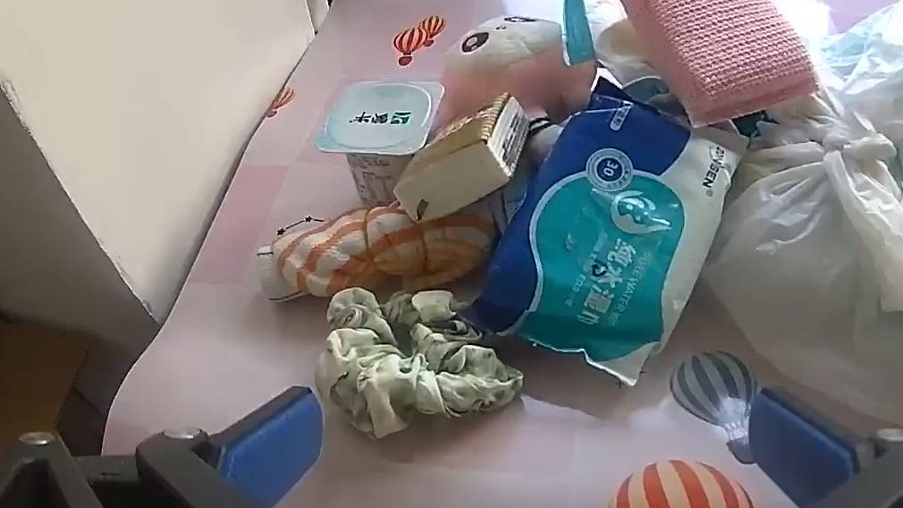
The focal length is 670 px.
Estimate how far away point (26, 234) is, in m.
0.308
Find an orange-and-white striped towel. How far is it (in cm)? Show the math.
Pixel: (377, 247)
Opposite edges: (380, 207), (386, 285)
Apparent size = √((386 − 380)² + (285 − 207)²) = 78 px
Real size ≈ 4.0 cm
Distance = focal length × real size / apparent size = 670 × 4.0 / 78 = 34.4 cm
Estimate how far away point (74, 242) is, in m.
0.303
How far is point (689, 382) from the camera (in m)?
0.301
